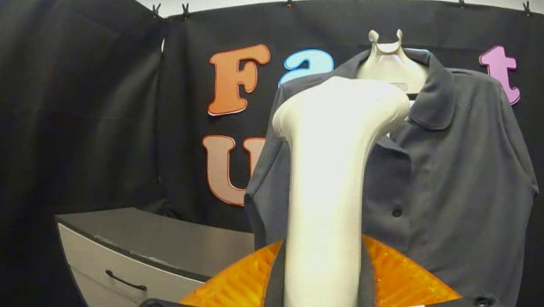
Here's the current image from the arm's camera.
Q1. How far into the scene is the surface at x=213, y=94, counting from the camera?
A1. 1.207 m

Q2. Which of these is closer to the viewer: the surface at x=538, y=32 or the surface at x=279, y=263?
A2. The surface at x=279, y=263

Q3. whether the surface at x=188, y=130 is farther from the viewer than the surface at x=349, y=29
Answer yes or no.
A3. Yes

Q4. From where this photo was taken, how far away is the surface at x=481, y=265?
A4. 0.306 m

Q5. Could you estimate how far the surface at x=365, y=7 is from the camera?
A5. 1.024 m

